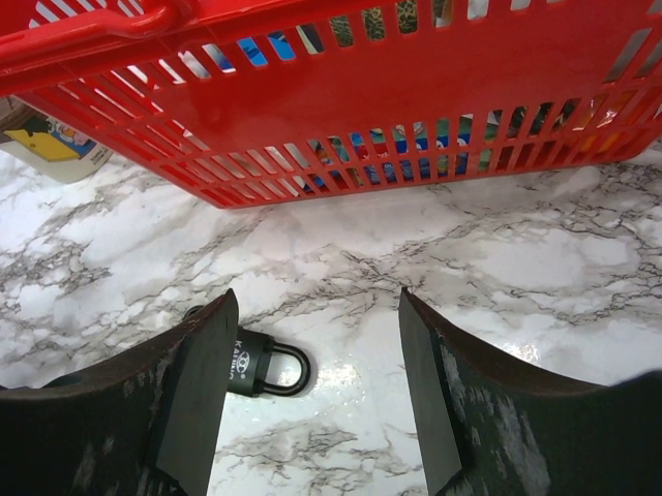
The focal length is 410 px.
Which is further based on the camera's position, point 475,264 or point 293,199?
point 293,199

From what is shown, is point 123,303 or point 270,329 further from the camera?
point 123,303

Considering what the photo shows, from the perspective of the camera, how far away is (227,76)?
0.725ft

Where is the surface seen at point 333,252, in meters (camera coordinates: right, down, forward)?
(0.000, 0.002, 0.373)

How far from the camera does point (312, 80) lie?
0.225 metres

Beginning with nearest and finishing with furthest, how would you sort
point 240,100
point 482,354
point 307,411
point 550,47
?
point 482,354, point 550,47, point 240,100, point 307,411

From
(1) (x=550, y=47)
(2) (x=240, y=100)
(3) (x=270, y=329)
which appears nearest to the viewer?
(1) (x=550, y=47)

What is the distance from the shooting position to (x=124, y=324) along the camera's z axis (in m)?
0.408

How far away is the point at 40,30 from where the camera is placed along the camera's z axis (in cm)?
18.4

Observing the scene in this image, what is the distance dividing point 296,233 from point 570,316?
0.241m

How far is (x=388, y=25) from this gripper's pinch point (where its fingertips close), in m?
0.134

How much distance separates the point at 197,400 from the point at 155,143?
0.233 metres

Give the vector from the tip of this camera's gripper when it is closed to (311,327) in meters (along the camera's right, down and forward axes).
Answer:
(-0.013, 0.047, 0.205)

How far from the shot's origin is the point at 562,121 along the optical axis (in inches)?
10.86

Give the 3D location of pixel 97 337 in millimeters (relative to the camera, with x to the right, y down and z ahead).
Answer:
(-241, 89, 411)

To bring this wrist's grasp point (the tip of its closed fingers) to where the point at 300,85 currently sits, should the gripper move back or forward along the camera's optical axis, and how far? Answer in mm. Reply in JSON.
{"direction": "forward", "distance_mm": 80}

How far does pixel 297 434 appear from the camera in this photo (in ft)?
1.071

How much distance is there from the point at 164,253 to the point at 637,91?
41.5 centimetres

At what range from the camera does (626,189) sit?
0.323 meters

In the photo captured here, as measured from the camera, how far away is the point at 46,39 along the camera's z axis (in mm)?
180

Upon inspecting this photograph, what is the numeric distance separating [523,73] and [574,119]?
6.9cm

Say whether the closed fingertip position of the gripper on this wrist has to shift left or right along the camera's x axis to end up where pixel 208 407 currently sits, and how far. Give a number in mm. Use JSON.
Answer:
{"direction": "left", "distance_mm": 30}

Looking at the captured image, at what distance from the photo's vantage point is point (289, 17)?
0.171 meters

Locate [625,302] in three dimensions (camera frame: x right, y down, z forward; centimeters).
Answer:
(21.5, 3.8, 29.6)

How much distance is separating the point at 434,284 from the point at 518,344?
0.254 ft

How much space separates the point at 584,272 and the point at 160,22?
0.321 metres

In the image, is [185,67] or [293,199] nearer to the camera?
[185,67]
